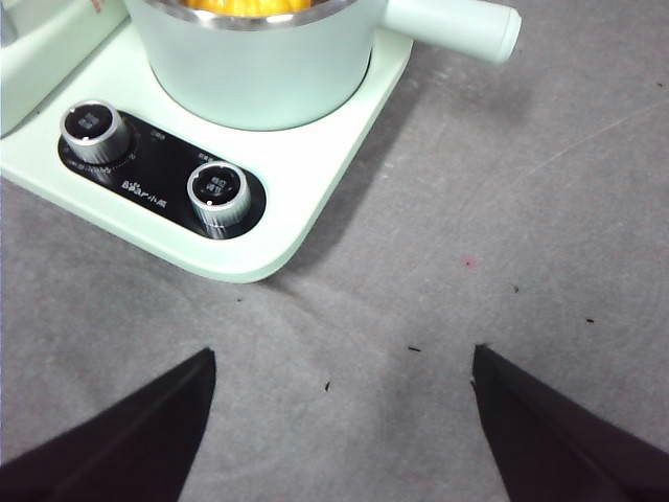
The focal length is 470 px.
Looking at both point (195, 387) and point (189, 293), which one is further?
point (189, 293)

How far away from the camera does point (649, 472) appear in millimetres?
69

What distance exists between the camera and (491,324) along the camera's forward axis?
1.060 ft

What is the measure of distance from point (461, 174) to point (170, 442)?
1.040ft

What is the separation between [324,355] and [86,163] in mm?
187

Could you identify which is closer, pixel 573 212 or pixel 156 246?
pixel 156 246

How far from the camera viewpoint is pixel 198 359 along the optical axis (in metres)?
0.114

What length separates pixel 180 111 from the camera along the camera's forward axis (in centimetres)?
30.6

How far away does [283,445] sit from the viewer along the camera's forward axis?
0.283m

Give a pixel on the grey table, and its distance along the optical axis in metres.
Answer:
[502, 241], 0.349 metres

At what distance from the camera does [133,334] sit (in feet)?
0.992

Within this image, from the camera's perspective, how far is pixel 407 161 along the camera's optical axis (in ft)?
1.217

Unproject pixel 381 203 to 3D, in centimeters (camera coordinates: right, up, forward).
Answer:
(2.9, 3.5, 35.4)

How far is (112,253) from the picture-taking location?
32.3 centimetres

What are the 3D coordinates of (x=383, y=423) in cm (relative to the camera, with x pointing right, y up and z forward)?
(2.5, -10.7, 29.2)

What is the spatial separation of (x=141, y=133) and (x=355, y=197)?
151mm

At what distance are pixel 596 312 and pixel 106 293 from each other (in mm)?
334

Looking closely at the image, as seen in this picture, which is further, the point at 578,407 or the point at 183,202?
the point at 183,202
